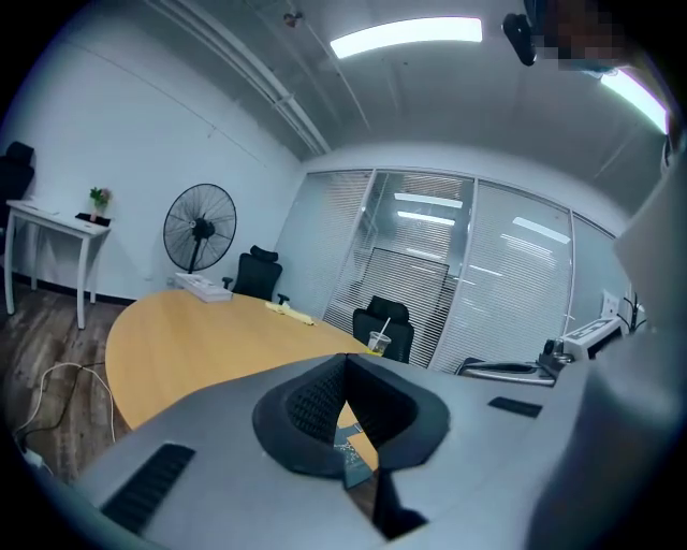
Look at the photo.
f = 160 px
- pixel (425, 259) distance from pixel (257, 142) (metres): 2.5
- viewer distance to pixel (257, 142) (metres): 1.6
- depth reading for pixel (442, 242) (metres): 1.3
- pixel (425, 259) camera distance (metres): 1.3
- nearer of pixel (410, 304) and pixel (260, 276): pixel (410, 304)
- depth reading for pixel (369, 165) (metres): 1.7
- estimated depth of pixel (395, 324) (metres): 1.2
